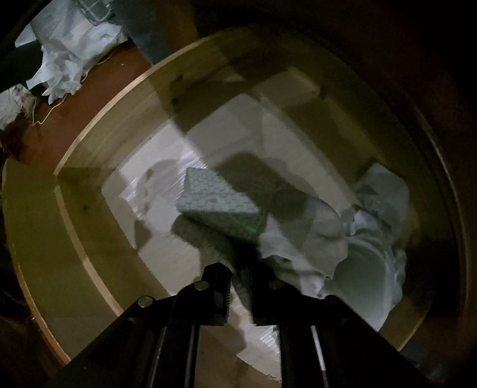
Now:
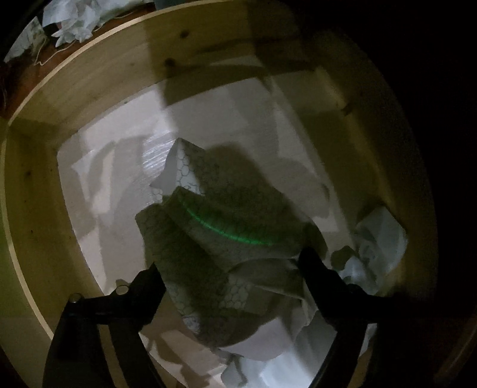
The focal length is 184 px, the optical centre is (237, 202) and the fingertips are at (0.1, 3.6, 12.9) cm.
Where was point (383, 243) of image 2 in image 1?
[385, 194]
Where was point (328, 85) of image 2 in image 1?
[302, 78]
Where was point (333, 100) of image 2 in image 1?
[309, 89]
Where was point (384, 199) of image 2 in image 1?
[376, 157]
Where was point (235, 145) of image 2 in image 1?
[242, 148]
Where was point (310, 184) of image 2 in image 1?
[307, 162]
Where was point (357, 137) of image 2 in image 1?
[337, 112]
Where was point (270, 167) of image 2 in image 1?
[272, 159]
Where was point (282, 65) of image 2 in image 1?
[261, 74]
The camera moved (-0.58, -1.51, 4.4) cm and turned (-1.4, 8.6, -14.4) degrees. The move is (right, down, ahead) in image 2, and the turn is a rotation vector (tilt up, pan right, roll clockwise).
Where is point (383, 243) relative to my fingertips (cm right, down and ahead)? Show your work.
Same point in image 1: (385, 194)
Lens distortion: noticeable, but triangulation still works here
With the camera's turn undone = (385, 194) rotated by (1.4, -8.6, 14.4) degrees = (342, 221)
Parallax in x = 342 - 383 = -41 px
Pixels from centre = 342 - 237 = 105 px
Depth = (focal length * move right - pixels from centre * move ahead) / parallax = (184 * (-0.58) - 105 * 4.4) / (-41) = (-106.72 - 462) / (-41) = -568.72 / (-41) = 13.9 cm
Right of the camera: about 14.7 cm
Down from the camera: about 4.1 cm
From the fingertips = (right, down, depth) - fingertips = (14.7, 4.1, 13.9) - (0.1, 3.6, 12.9) = (14.6, 0.5, 1.0) cm
Between the fingers? no
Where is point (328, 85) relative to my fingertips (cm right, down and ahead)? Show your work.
Same point in image 1: (302, 78)
Lens distortion: noticeable, but triangulation still works here
With the camera's turn undone = (302, 78) rotated by (1.4, -8.6, 14.4) degrees = (301, 94)
Parallax in x = 301 - 328 = -27 px
Pixels from centre = 301 - 237 = 64 px
Depth = (focal length * move right - pixels from centre * move ahead) / parallax = (184 * (-0.58) - 64 * 4.4) / (-27) = (-106.72 - 281.6) / (-27) = -388.32 / (-27) = 14.4 cm
Right of the camera: about 9.4 cm
Down from the camera: about -12.0 cm
From the fingertips = (right, down, depth) - fingertips = (9.4, -12.0, 14.4) - (0.1, 3.6, 12.9) = (9.3, -15.6, 1.5) cm
Between the fingers? no
